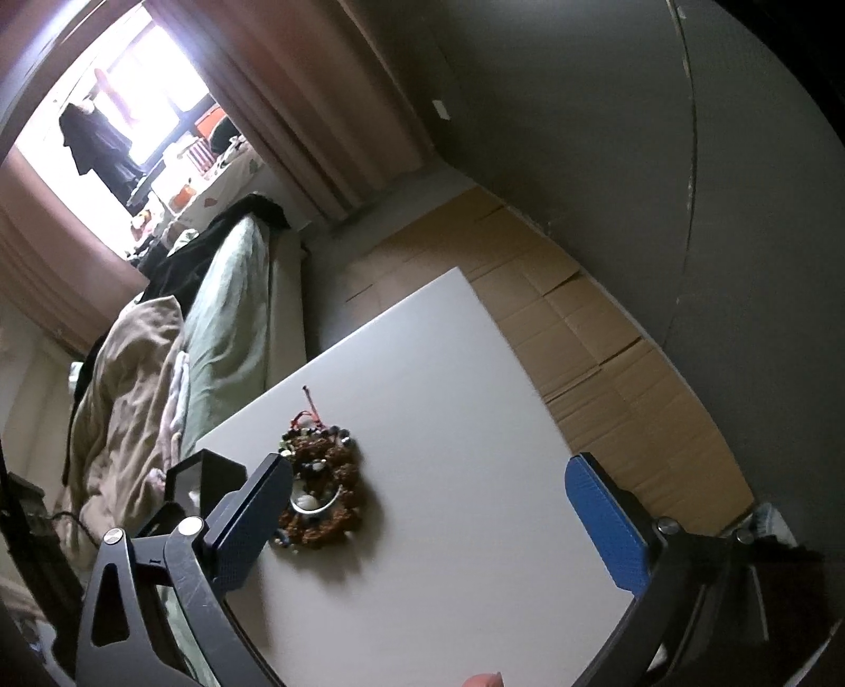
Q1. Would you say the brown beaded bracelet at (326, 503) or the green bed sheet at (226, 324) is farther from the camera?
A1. green bed sheet

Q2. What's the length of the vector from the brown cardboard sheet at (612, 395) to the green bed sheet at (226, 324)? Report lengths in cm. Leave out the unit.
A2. 84.4

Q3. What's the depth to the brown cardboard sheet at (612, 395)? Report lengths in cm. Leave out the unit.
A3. 59.1

